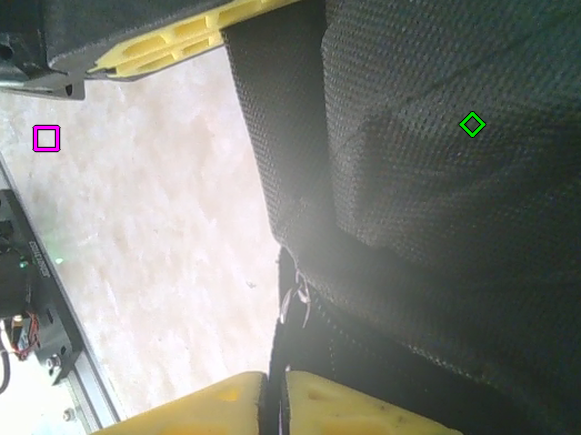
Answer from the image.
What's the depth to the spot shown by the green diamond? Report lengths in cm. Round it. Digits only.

5

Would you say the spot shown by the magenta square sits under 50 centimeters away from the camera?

Yep

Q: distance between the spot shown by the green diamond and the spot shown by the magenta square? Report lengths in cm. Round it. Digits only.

42

